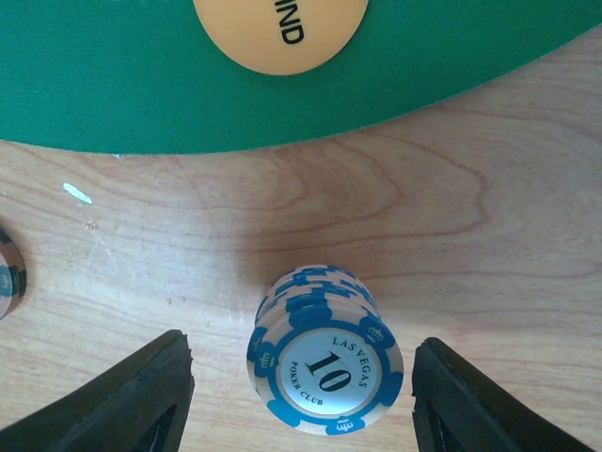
* **hand move to the orange BIG BLIND disc at pixel (273, 37) (mm; use signs: + is left and up and forward):** (10, 75, 42)
